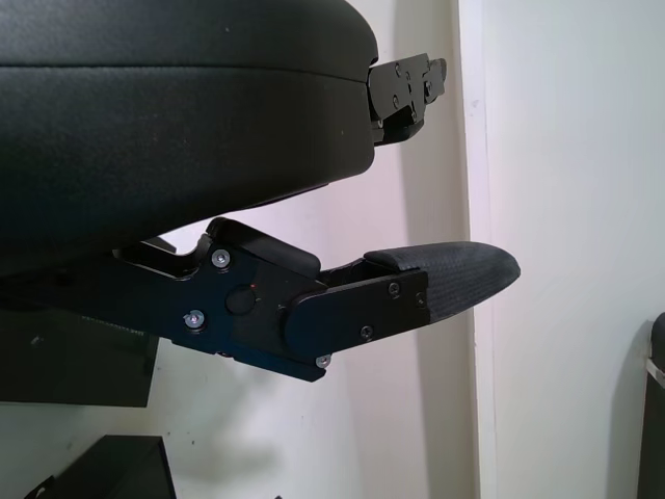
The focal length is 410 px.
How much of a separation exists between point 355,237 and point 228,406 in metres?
0.31

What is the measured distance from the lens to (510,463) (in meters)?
0.55

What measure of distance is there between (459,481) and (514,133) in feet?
1.59

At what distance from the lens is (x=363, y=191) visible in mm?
522

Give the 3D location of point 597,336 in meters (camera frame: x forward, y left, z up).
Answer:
(0.502, -0.331, -0.113)

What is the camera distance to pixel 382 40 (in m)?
0.48

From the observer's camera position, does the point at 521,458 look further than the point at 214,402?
Yes

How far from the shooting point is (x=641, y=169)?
0.46 meters

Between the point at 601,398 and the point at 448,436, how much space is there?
20.3cm

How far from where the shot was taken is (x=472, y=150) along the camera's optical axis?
0.45m

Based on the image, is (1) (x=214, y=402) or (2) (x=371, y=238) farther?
(2) (x=371, y=238)

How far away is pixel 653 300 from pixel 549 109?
10.40 inches

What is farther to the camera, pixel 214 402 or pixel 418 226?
pixel 418 226

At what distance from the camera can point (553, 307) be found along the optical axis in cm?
50.1

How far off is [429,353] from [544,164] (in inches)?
11.02

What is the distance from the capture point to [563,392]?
0.52m

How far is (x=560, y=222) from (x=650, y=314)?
0.16 m

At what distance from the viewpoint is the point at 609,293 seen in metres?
0.49

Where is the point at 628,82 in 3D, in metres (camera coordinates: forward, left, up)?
(0.446, -0.327, 0.180)

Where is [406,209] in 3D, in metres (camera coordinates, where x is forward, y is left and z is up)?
(0.519, -0.096, 0.046)

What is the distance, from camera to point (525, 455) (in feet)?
1.78
